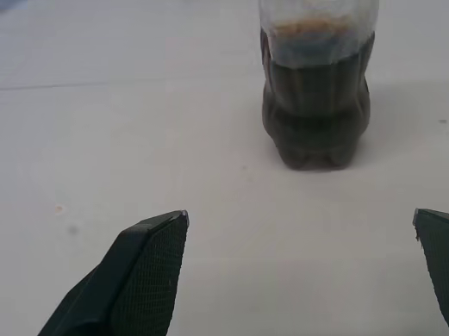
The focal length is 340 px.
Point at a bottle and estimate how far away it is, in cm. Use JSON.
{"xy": [316, 24], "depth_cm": 13.9}
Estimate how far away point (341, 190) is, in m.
0.18
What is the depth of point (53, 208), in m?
0.19
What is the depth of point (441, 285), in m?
0.09
